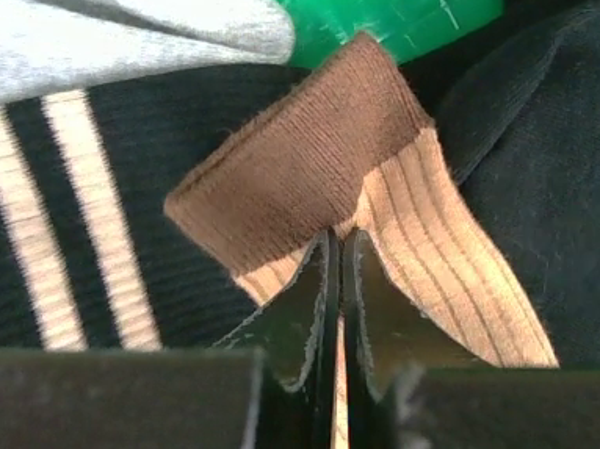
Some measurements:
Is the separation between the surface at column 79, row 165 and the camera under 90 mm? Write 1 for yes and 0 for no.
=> 0
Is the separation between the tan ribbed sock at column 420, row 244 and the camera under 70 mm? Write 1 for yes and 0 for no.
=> 0
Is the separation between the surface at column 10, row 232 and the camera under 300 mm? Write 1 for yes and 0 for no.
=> 1
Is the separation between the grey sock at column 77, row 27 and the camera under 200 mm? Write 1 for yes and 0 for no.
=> 1
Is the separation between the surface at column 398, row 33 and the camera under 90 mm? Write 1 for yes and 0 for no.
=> 0
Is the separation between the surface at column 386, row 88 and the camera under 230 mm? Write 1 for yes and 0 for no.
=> 1
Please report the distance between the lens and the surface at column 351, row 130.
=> about 139 mm
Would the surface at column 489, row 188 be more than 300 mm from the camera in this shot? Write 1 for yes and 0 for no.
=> 0
